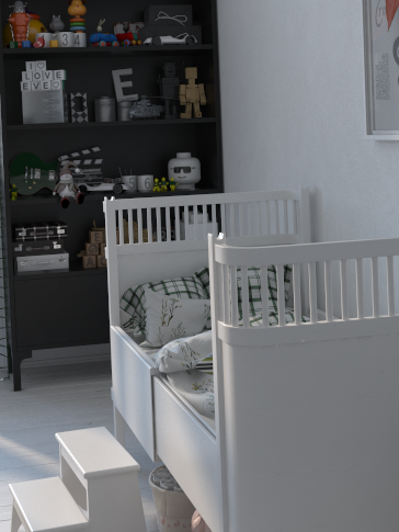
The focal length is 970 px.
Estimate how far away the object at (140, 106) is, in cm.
416.5
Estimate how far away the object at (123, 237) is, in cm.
423.5
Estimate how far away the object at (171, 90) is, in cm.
424.3
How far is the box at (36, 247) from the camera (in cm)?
410.9
